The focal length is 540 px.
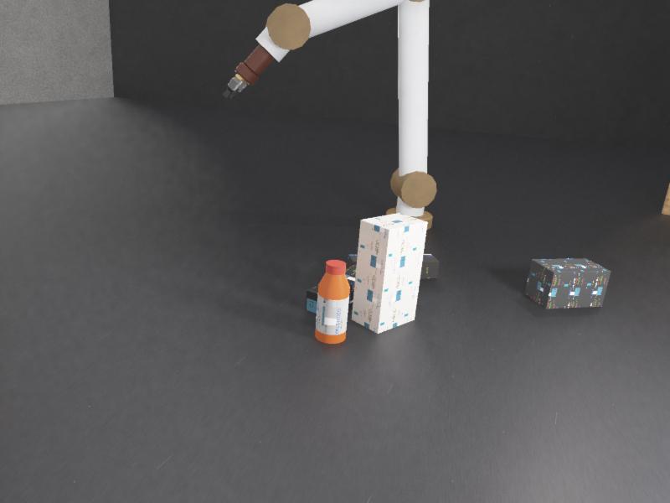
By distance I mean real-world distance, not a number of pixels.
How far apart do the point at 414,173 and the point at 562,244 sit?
1.437ft

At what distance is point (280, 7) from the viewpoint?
1.211m

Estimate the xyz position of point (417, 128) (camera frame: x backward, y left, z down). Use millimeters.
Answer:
(-1385, -210, -312)

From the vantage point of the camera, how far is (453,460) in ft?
1.975

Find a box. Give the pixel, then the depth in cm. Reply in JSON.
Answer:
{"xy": [567, 282], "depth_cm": 101.4}

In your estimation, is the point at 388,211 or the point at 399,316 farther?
the point at 388,211

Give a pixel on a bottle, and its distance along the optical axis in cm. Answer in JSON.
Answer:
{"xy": [332, 303], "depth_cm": 81.2}

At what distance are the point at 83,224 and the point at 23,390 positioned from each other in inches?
27.99

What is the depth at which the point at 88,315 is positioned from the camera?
0.861m

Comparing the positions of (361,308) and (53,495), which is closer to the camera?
(53,495)

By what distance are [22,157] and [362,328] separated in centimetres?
168.7

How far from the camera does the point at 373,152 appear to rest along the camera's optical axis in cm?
274.1

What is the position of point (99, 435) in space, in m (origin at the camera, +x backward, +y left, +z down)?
(-0.598, 0.259, 0.202)

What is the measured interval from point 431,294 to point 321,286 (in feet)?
1.022

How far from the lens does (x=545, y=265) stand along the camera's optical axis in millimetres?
1033

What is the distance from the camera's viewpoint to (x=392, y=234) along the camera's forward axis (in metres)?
0.826

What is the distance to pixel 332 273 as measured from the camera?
0.807m

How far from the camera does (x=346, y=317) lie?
83.4cm

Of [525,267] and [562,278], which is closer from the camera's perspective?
[562,278]
